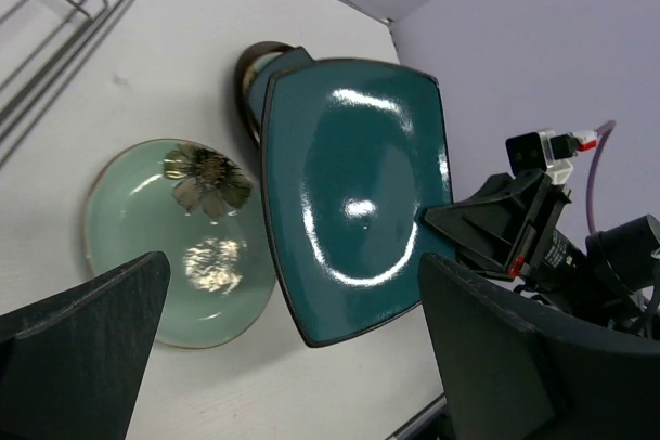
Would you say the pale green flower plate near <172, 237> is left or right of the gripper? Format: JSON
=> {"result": "left"}
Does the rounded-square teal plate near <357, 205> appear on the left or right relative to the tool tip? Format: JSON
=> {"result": "right"}
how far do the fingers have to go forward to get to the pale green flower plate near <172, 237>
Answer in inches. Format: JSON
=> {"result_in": 5.7}
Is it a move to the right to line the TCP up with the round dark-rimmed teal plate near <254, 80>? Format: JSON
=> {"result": false}
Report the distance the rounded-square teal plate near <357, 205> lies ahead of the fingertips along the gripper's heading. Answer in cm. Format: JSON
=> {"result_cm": 9.6}
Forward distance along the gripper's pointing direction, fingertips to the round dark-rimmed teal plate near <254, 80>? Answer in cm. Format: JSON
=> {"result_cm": 33.7}
